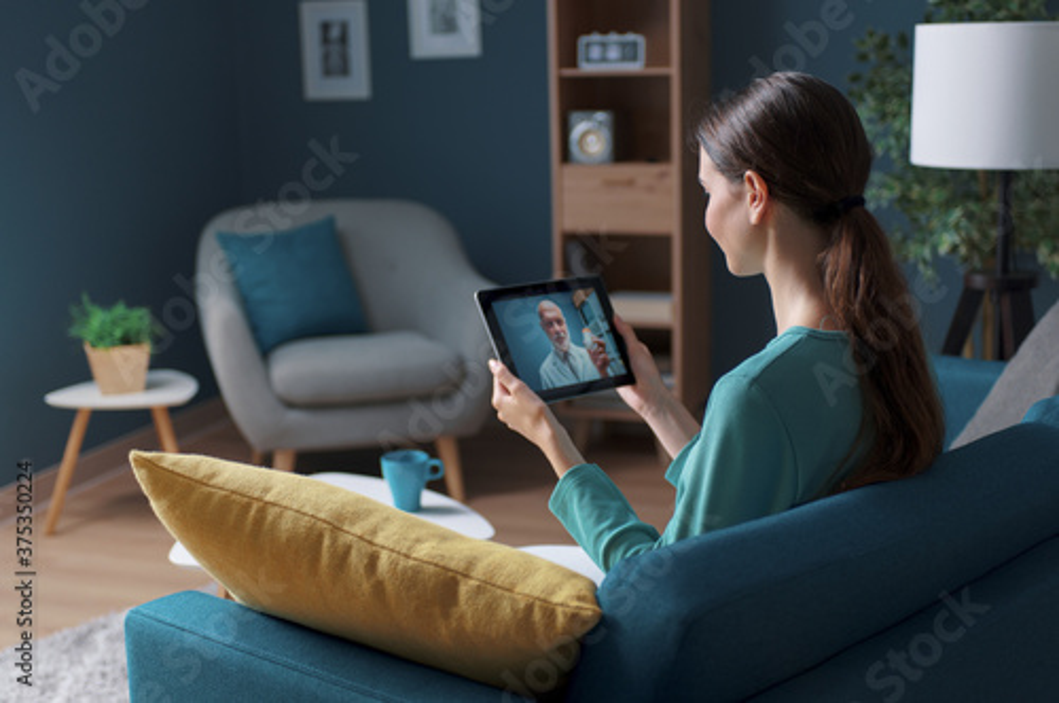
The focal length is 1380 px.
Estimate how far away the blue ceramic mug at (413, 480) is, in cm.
271.9
